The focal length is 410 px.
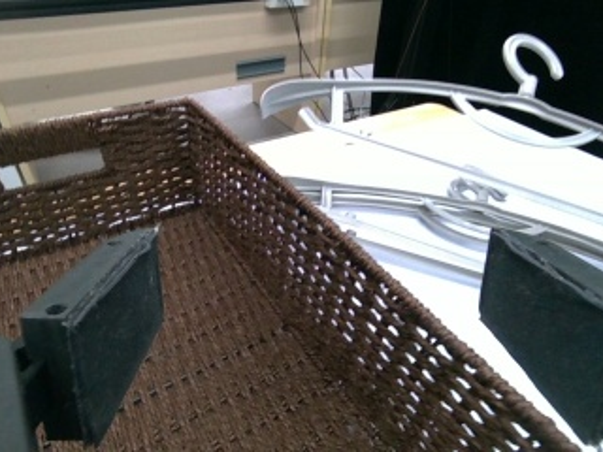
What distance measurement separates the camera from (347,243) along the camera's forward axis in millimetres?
216

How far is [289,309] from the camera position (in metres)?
0.300

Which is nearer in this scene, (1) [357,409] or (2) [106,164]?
(1) [357,409]

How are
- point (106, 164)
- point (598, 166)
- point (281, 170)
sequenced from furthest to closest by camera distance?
point (598, 166)
point (281, 170)
point (106, 164)

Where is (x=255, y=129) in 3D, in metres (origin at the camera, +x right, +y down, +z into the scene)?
(-0.227, -0.472, 1.978)

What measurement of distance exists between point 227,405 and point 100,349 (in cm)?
21.0

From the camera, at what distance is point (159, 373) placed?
0.271m

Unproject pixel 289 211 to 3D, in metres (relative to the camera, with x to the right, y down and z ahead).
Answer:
(-0.008, -0.009, 0.259)

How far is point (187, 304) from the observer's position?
319 millimetres

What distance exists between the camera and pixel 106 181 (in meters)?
0.358

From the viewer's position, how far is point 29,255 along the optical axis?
34.7cm

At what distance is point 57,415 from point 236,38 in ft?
5.081

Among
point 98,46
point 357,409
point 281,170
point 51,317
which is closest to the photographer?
point 51,317

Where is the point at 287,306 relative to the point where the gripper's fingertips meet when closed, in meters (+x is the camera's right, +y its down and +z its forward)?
(-0.014, 0.052, 0.187)

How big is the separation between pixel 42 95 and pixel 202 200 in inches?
44.45

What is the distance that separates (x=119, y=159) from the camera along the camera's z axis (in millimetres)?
354

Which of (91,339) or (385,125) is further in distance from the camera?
(385,125)

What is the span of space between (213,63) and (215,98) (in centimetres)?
83.0

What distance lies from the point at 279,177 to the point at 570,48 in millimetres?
1115

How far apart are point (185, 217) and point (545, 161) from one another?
47.7 centimetres

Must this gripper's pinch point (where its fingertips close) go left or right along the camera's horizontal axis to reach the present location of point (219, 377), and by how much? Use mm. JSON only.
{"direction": "left", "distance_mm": 59}

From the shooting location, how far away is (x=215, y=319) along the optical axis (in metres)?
0.310

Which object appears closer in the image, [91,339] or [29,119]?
[91,339]

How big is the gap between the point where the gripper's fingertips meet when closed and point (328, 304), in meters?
0.142

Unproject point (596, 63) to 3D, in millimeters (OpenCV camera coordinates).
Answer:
(699, -388, 1002)

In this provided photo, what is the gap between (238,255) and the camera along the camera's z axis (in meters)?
0.359

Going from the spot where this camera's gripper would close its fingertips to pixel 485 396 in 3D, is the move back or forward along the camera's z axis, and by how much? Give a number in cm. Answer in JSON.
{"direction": "forward", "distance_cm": 5.0}
